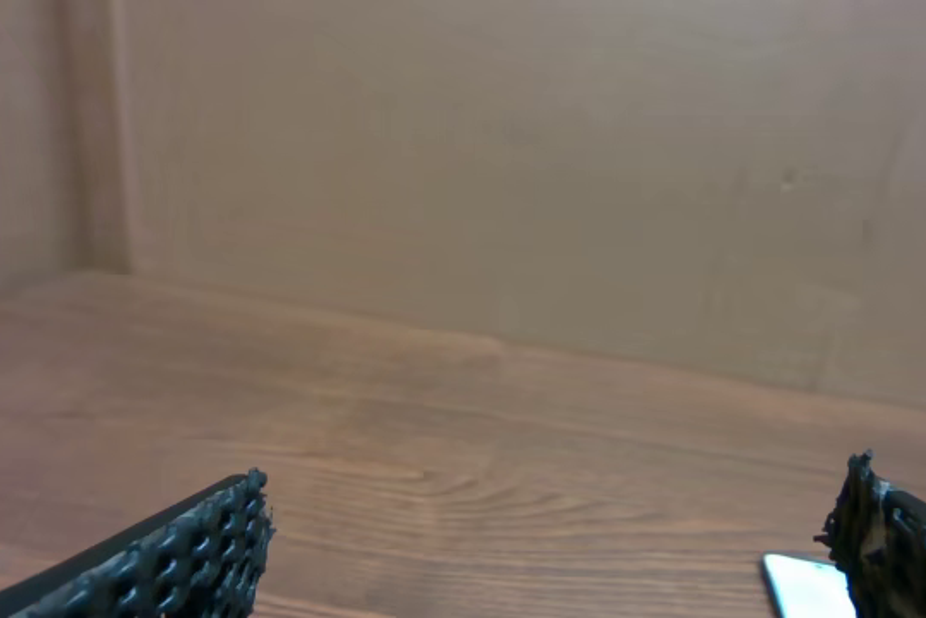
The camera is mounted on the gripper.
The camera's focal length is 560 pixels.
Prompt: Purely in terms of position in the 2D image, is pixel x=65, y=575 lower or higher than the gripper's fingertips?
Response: In the 2D image, pixel x=65, y=575 appears lower than the gripper's fingertips.

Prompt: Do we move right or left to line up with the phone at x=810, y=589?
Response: The answer is right.

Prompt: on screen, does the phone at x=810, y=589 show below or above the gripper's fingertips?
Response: The phone at x=810, y=589 appears below the gripper's fingertips in the photo.

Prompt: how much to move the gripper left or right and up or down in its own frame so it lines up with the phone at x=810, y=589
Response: Move 17.5 cm to the right and 24.1 cm down.

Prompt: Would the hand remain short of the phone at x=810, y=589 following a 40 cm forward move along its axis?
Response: No.

